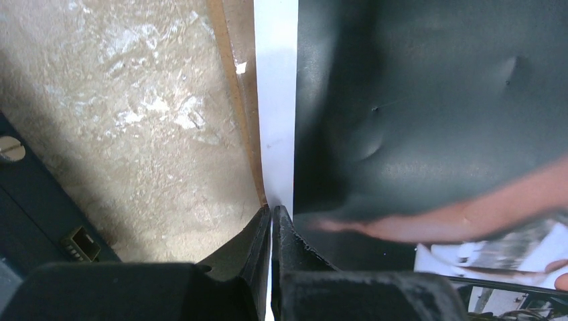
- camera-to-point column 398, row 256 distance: 6.1 in
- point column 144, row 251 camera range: 6.1 in
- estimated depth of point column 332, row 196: 5.7 in
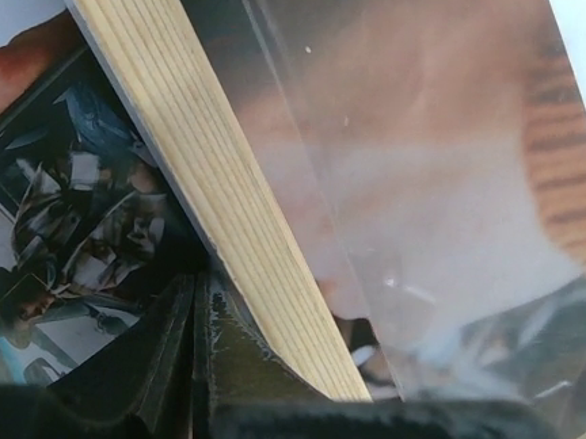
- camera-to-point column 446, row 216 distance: 7.0 in
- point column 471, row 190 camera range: 7.0 in
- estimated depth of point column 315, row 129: 5.8 in
